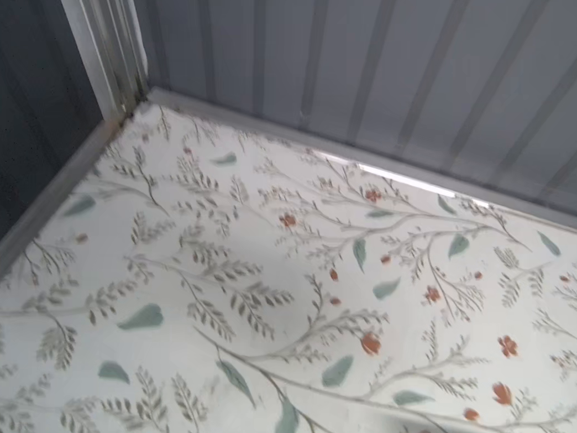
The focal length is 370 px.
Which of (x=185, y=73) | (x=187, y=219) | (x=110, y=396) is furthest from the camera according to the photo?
(x=185, y=73)

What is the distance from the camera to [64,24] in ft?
1.254

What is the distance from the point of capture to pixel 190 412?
0.244 meters

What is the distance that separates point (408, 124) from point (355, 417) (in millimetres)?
283

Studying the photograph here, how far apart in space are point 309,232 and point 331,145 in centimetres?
11.9

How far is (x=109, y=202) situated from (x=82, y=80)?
0.503 feet

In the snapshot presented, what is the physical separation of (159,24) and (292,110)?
159 mm

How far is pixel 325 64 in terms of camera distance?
0.386m

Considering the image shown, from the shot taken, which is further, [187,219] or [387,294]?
[187,219]

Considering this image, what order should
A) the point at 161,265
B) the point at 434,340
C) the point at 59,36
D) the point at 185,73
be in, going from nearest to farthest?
the point at 434,340
the point at 161,265
the point at 59,36
the point at 185,73

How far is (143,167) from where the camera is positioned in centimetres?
36.7

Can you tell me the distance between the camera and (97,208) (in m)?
0.335

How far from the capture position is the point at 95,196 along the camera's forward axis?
34.3cm

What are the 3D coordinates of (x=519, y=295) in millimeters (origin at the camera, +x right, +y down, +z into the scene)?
(209, 67, 319)

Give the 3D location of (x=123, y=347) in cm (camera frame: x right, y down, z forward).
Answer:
(-11.7, 8.8, 26.7)

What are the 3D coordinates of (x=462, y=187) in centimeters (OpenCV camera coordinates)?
(19.0, -2.8, 39.6)

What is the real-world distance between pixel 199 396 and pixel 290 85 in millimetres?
302

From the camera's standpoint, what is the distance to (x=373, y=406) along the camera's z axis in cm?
25.4

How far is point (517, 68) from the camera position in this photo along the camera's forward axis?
33.0cm

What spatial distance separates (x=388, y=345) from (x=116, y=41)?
0.396 meters

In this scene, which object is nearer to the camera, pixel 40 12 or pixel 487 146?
pixel 40 12

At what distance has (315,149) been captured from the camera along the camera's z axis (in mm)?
408
